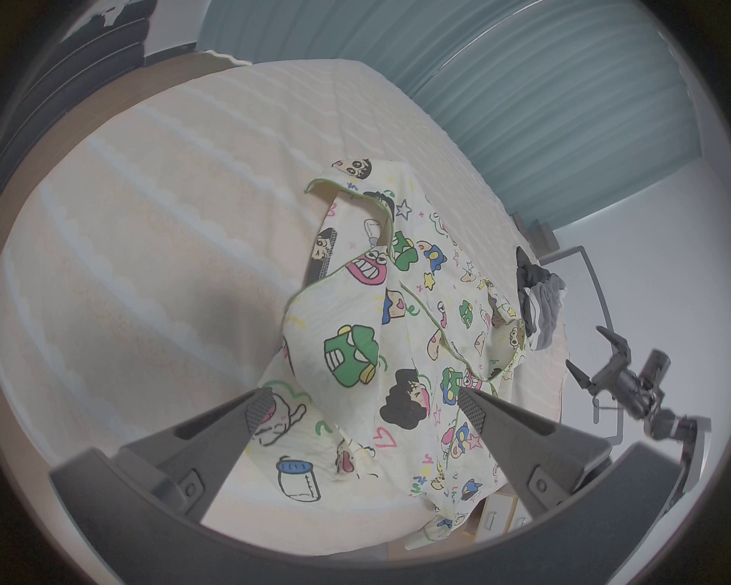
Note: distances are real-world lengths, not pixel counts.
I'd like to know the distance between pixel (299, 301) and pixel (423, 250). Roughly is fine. around 20cm
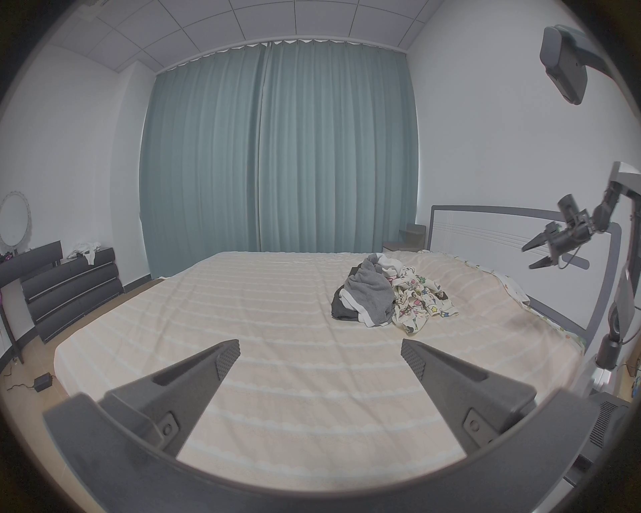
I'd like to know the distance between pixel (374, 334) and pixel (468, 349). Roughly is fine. around 28cm
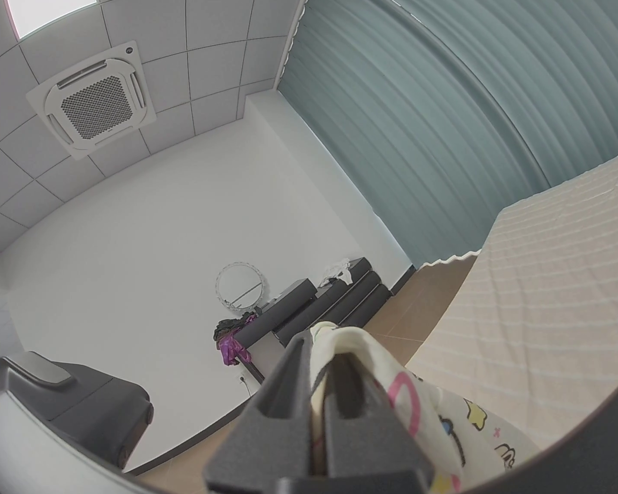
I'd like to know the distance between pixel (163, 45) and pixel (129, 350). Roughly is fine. around 277cm
